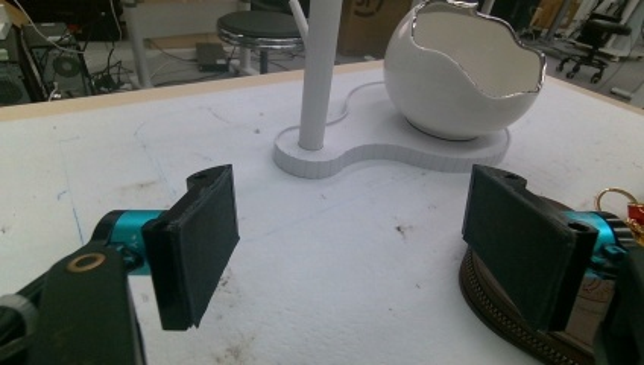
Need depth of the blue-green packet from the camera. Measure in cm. The camera can't see the blue-green packet from here.
Estimate depth: the pouch. Measure in cm. 17.1cm.
Please report the distance between the lens and the point at <160, 260>. Measure in cm. 6.8cm.
